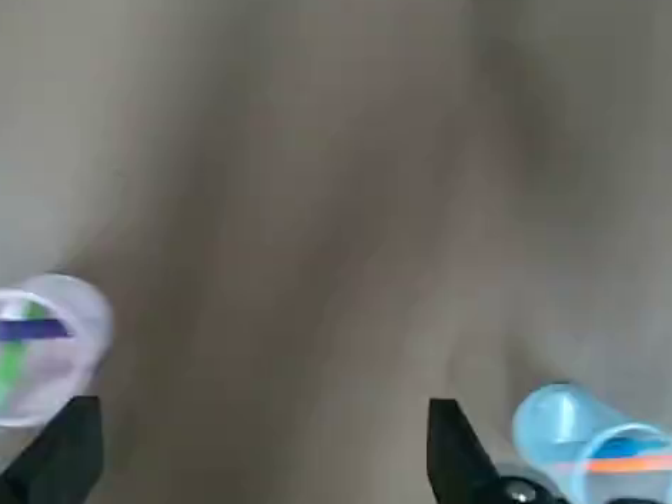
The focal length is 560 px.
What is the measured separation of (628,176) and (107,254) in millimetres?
473

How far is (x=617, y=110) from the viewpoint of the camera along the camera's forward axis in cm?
51.9

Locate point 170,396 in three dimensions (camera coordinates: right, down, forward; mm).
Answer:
(-141, 122, 467)

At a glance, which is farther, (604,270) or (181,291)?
(604,270)

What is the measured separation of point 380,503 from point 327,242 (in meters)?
0.246

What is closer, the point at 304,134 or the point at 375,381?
the point at 304,134

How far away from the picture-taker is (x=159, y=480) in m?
0.474

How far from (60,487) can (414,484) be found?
0.458m

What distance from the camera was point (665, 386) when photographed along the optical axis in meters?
0.564

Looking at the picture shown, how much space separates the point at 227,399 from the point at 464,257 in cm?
24.3

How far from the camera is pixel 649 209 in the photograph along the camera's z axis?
1.764 feet

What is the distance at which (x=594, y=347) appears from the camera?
21.40 inches

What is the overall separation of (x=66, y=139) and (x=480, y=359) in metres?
0.406

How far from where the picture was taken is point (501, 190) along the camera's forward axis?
505mm

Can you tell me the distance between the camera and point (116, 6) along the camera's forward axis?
0.421 meters

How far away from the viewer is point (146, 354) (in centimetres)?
45.9

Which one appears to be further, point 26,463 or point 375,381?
point 375,381

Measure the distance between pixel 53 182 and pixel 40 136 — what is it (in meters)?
0.038

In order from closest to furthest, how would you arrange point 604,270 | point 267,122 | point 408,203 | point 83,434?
1. point 83,434
2. point 267,122
3. point 408,203
4. point 604,270

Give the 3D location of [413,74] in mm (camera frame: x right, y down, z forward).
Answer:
(66, -153, 476)

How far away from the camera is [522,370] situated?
53.1 centimetres

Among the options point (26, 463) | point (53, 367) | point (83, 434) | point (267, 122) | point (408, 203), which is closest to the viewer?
point (26, 463)

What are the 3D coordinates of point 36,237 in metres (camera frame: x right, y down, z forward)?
(-0.242, -0.011, 0.431)
